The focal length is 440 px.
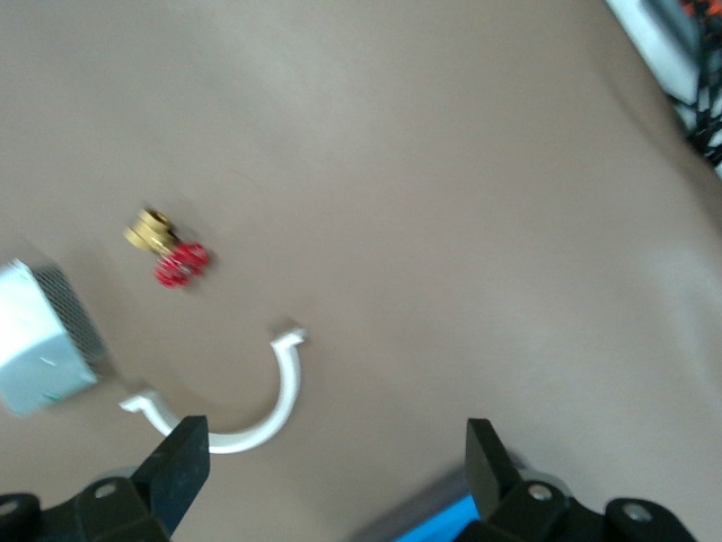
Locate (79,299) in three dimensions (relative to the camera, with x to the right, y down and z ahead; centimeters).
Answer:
(-29.6, 2.5, 45.1)

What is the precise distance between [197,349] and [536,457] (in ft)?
1.235

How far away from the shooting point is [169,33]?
0.402 meters

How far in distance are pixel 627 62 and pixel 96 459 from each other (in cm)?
67.4

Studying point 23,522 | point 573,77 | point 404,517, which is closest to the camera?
point 23,522

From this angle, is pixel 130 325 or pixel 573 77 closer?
pixel 573 77

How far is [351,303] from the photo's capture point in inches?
17.37

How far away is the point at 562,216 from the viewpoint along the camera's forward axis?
42.0 cm

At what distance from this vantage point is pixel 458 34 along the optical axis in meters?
0.394

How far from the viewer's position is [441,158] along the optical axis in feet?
1.358

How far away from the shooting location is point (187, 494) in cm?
13.6

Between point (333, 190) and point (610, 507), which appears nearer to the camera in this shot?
point (610, 507)

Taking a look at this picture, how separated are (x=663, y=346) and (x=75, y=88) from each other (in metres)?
0.632

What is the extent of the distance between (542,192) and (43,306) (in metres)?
0.488

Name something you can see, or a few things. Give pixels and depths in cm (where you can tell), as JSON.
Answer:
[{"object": "red-handled brass valve", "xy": [169, 250], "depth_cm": 41.3}, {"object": "grey box", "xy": [40, 340], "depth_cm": 41.8}, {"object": "white half-ring", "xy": [263, 430]}]

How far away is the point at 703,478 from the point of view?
0.462 m

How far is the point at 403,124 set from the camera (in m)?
0.410

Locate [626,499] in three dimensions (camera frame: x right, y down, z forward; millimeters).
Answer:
(60, 51, 99)
